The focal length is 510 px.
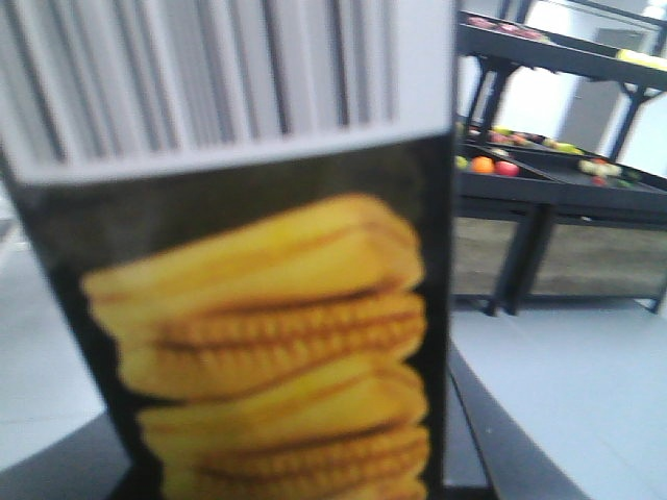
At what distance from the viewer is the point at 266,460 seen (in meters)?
0.061

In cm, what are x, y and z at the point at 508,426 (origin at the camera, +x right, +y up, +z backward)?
(2.7, -2.9, -7.5)

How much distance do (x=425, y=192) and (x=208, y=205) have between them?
2.3cm

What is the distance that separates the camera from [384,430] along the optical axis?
0.203 feet

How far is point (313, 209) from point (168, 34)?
0.073 feet

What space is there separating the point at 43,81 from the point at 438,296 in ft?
0.159

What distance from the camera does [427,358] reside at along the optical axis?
6.3cm

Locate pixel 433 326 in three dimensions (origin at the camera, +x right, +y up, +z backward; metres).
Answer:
(0.014, -0.012, -0.063)

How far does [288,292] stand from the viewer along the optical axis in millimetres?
55

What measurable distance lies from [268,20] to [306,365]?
0.120ft

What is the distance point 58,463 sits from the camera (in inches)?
2.63

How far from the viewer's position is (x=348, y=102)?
5.2 centimetres

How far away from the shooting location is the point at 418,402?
6.3 centimetres

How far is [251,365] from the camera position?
0.056m

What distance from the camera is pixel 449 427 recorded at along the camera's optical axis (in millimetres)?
72

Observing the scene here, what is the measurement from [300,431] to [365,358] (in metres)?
0.011

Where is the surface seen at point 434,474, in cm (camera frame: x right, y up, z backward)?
(1.4, -3.2, -6.6)

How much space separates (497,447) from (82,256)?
59mm
